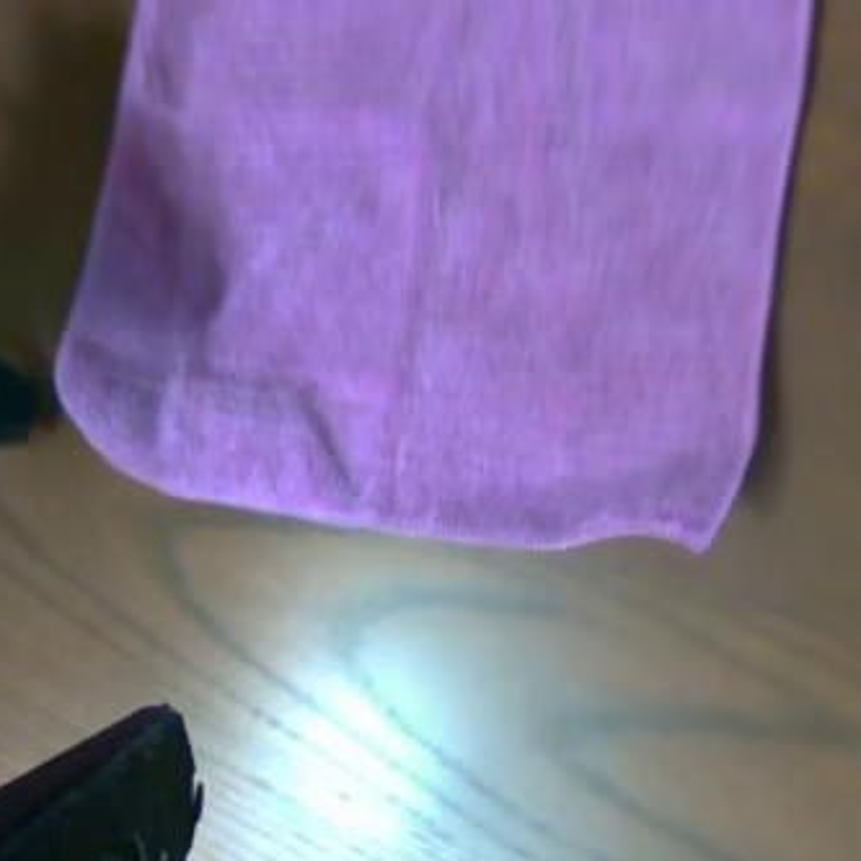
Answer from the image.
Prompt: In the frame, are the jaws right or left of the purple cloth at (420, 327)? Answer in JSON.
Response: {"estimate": "right"}

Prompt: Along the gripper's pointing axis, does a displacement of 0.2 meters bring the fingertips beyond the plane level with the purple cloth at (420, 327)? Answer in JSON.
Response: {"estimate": false}

